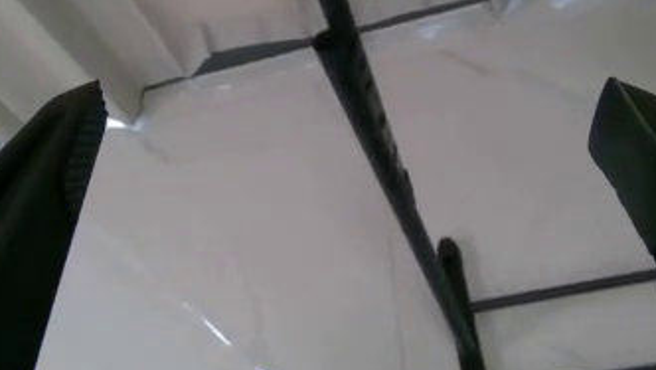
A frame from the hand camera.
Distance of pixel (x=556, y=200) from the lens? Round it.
1.2 m
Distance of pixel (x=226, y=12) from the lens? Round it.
1.6 m
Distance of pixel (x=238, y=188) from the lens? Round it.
1.4 m
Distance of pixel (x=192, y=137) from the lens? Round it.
1.6 m
